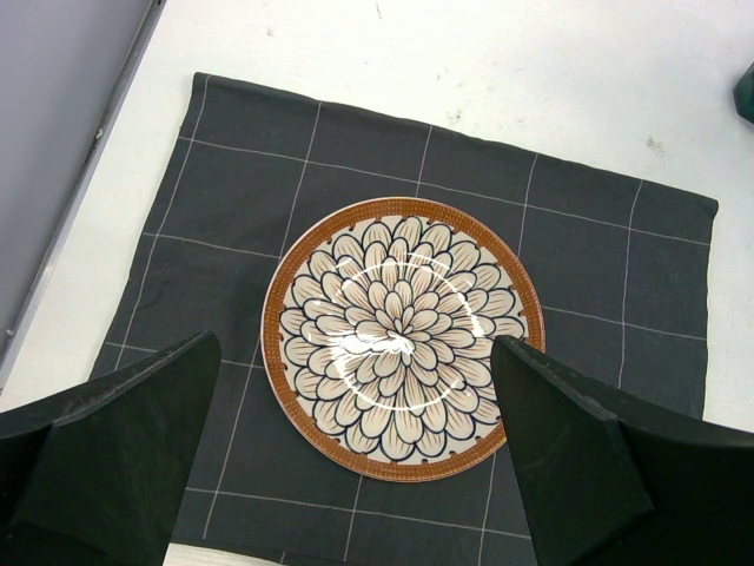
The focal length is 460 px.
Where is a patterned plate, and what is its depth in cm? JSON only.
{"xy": [389, 301], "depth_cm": 36.0}
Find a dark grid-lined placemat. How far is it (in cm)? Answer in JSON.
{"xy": [614, 247], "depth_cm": 39.8}
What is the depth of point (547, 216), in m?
0.398
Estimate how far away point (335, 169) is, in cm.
39.0
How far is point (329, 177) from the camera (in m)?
0.388
